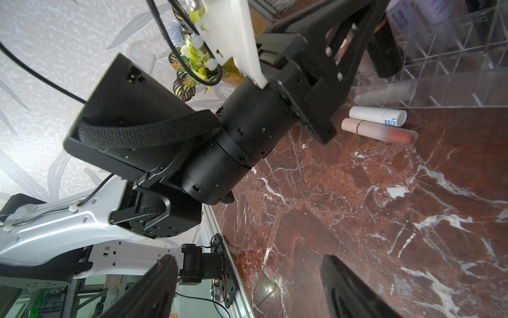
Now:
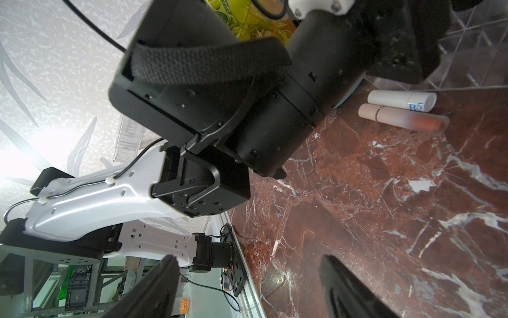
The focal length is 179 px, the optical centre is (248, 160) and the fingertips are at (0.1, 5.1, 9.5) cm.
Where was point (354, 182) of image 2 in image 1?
[339, 189]
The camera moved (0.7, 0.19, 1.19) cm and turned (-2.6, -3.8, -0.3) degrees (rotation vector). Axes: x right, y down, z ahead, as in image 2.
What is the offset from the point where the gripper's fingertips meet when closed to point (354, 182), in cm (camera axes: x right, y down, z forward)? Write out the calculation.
Match in image 1: (339, 189)
Lens distortion: small
With the camera's turn undone = (339, 189) rotated by (2.6, 3.8, 0.3) degrees = (354, 182)
Disparity in x = 354 − 354 = 0 px, too small to triangulate
Depth ≈ 25.7 cm
Right of the camera ≈ 15.3 cm
Down from the camera ≈ 3.0 cm
Offset = (right, down, depth) − fingertips = (15.3, 3.0, 25.7) − (0.1, 5.1, 9.5) = (15.2, -2.1, 16.2) cm
Is that point where the fingertips would close? no
